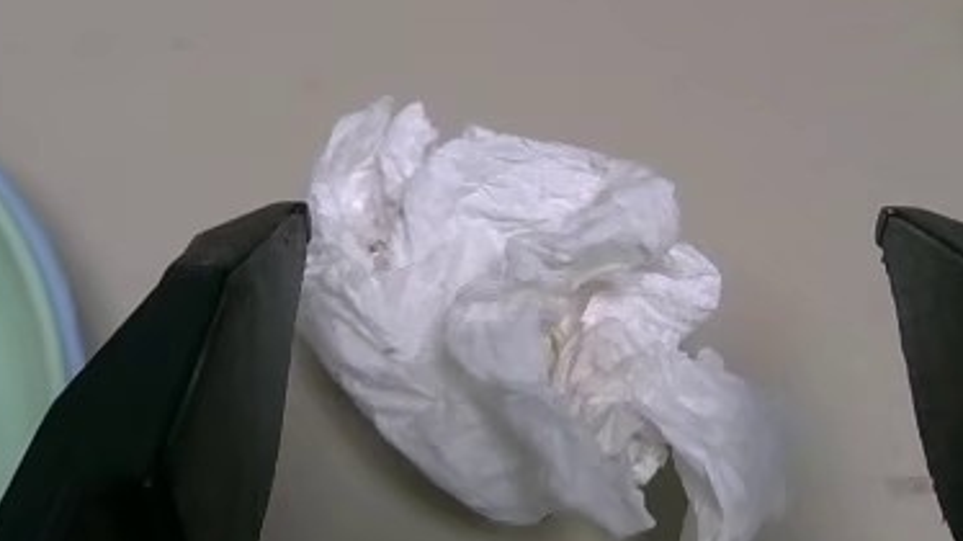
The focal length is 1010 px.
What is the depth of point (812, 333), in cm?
18.1
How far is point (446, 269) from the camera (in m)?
0.153
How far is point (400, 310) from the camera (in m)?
0.153
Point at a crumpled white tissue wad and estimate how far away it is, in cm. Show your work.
Location: (539, 338)
Edge pixels: (467, 503), (633, 162)
Apparent size = sqrt((633 - 467)^2 + (503 - 162)^2) = 379 px
Physical size ≈ 5.7 cm
Depth = focal length * physical size / apparent size = 1010 * 5.7 / 379 = 15.2 cm
